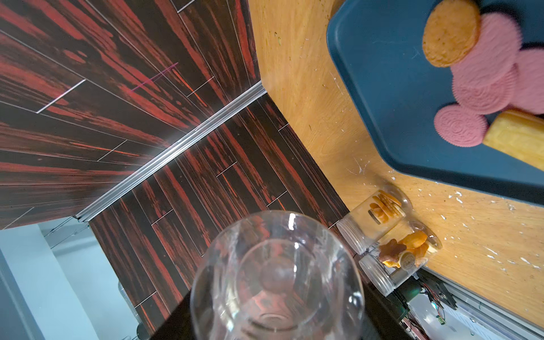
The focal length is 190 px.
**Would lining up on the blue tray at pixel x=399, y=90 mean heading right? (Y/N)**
Y

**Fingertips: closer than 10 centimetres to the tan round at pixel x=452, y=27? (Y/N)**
N

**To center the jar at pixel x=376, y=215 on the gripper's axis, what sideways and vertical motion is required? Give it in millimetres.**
Right by 183 millimetres, down by 139 millimetres

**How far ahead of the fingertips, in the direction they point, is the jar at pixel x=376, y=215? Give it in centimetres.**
21.5 centimetres

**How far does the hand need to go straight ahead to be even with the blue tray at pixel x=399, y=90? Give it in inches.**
6.7 inches

